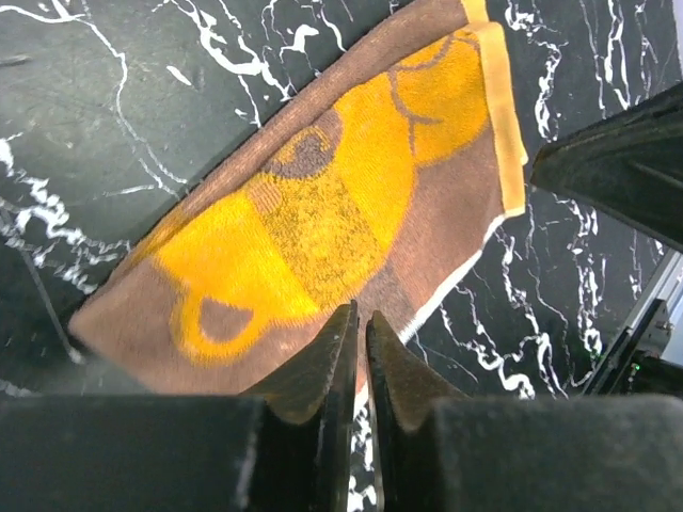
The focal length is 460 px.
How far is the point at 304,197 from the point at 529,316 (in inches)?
9.37

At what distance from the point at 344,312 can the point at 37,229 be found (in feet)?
0.372

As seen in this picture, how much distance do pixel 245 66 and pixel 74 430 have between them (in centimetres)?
19.3

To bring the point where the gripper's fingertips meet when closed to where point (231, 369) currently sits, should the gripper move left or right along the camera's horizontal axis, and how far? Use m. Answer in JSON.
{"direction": "left", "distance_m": 0.052}

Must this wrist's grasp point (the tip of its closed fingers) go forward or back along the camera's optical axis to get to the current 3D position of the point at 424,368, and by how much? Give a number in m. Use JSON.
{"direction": "back", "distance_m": 0.055}

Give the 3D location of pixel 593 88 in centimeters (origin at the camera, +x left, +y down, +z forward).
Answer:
(-20.8, -13.9, 36.8)

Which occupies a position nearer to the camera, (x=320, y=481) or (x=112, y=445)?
(x=112, y=445)

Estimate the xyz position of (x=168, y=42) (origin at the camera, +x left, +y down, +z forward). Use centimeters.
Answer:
(6.7, -8.3, 18.2)

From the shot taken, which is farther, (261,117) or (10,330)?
(261,117)

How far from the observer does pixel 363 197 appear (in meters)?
0.225

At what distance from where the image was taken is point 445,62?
9.13 inches

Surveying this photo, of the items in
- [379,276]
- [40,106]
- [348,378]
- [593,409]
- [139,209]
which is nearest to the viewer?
[593,409]

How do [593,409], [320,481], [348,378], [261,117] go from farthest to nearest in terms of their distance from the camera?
[261,117] > [348,378] > [320,481] > [593,409]

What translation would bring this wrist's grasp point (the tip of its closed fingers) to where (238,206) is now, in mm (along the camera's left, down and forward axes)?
(47, -40, 37)

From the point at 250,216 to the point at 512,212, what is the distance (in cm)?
18.7

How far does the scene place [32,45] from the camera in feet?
0.519

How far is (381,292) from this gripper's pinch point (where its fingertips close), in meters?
0.094

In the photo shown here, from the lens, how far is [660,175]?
0.161 meters

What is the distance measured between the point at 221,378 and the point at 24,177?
101 mm

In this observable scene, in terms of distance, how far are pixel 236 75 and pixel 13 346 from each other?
0.134 metres

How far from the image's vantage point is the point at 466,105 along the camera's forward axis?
0.818ft

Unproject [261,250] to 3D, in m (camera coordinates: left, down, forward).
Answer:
(0.033, -0.002, 0.195)

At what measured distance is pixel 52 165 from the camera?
0.545 ft

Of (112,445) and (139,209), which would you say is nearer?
(112,445)

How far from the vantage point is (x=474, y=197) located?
27.1cm

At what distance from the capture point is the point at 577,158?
0.566ft

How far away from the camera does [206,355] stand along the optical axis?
0.613 feet
